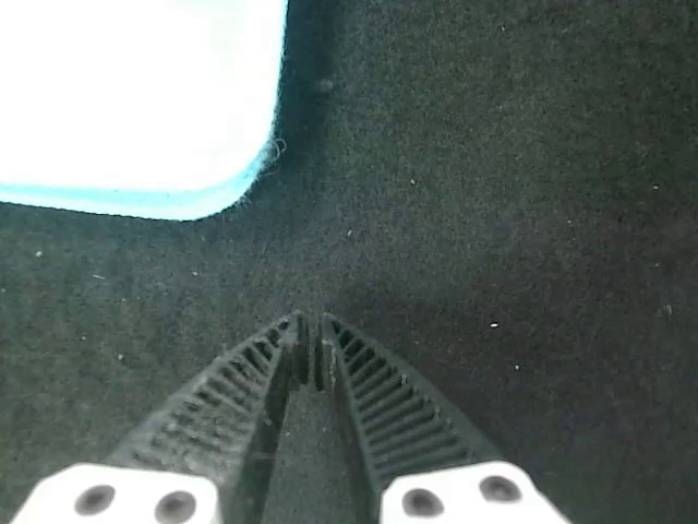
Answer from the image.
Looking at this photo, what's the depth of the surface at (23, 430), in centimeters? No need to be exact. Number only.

14

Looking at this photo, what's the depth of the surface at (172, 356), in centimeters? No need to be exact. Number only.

15

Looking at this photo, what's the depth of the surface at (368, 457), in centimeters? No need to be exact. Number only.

9

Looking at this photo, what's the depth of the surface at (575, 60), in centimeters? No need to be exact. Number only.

15

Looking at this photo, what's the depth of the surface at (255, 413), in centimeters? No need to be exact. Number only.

10

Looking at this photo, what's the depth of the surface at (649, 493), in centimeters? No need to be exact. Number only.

14

